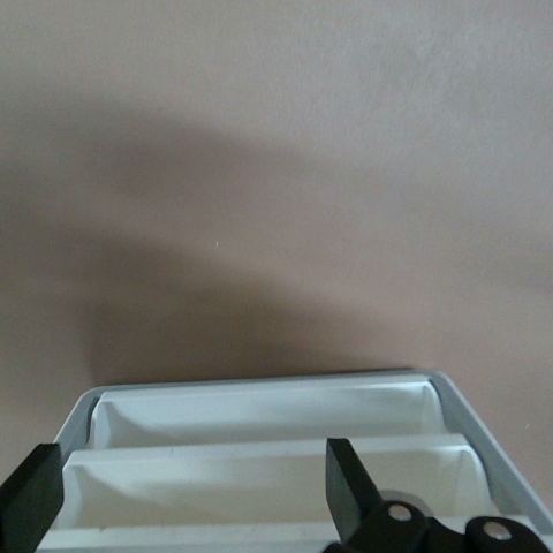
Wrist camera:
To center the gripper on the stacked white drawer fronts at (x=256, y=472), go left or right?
right
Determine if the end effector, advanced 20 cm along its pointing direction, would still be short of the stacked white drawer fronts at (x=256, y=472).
no
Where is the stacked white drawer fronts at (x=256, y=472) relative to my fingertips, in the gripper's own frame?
3.0 cm to the right; 6.5 cm down; 10.4 cm forward
